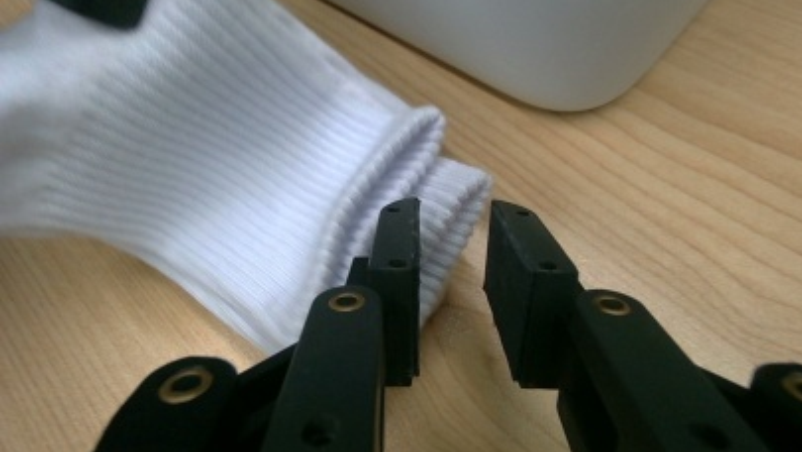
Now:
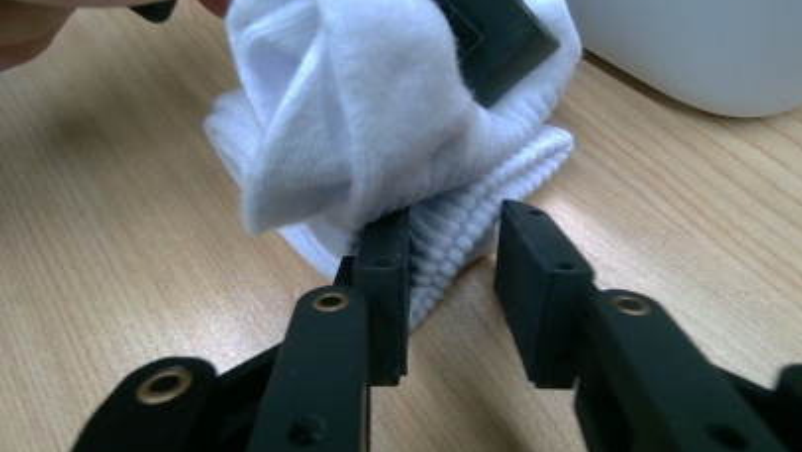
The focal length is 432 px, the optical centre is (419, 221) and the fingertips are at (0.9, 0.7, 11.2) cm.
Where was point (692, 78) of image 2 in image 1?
[525, 83]
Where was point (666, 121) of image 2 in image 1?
[517, 120]
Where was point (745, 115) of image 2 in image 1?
[581, 109]
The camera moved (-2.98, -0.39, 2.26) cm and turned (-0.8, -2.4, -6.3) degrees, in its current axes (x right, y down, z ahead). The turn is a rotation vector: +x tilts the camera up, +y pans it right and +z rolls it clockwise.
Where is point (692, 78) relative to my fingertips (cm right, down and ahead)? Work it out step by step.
Same point in image 1: (525, 83)
Lens distortion: small
With the camera's turn undone = (525, 83) rotated by (0.8, 2.4, 6.3) degrees = (560, 88)
Shift in x = 560 - 692 = -132 px
Pixels from centre = 560 - 419 = 141 px
Depth = (focal length * move right - pixels from centre * move ahead) / shift = (432 * (-2.98) - 141 * 2.26) / (-132) = (-1287.36 - 318.66) / (-132) = -1606.02 / (-132) = 12.2 cm
Right of the camera = (x - centre x) * depth / focal length = (692 - 419) * 12.2 / 432 = 7.7 cm
Down from the camera = (y - centre y) * depth / focal length = (78 - 221) * 12.2 / 432 = -4.0 cm
Offset = (right, down, depth) - fingertips = (7.7, -4.0, 12.2) - (0.9, 0.7, 11.2) = (6.8, -4.7, 1.0) cm
Between the fingers? no
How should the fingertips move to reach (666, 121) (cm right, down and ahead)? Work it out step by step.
Same point in image 1: (517, 120)
Lens distortion: small
With the camera's turn undone = (517, 120) rotated by (0.8, 2.4, 6.3) degrees = (548, 125)
Shift in x = 548 - 666 = -118 px
Pixels from centre = 548 - 419 = 129 px
Depth = (focal length * move right - pixels from centre * move ahead) / shift = (432 * (-2.98) - 129 * 2.26) / (-118) = (-1287.36 - 291.54) / (-118) = -1578.9 / (-118) = 13.4 cm
Right of the camera = (x - centre x) * depth / focal length = (666 - 419) * 13.4 / 432 = 7.7 cm
Down from the camera = (y - centre y) * depth / focal length = (121 - 221) * 13.4 / 432 = -3.1 cm
Offset = (right, down, depth) - fingertips = (7.7, -3.1, 13.4) - (0.9, 0.7, 11.2) = (6.8, -3.8, 2.2) cm
Between the fingers? no
